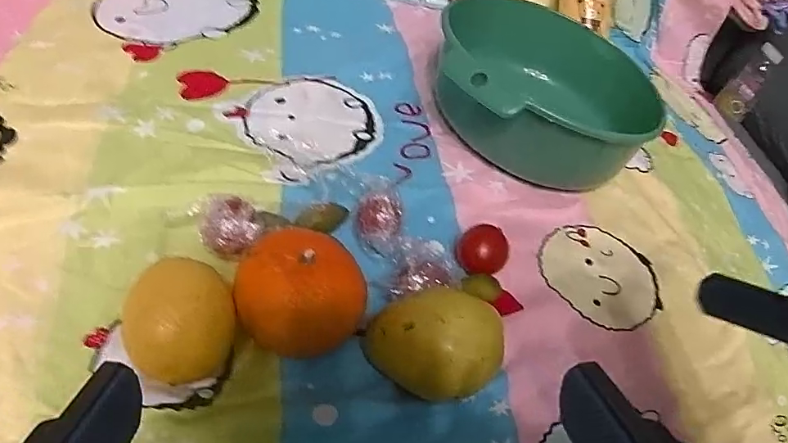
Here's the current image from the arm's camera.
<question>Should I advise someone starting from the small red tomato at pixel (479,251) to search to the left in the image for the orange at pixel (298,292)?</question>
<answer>yes</answer>
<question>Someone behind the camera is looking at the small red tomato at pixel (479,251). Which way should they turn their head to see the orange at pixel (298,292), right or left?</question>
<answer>left</answer>
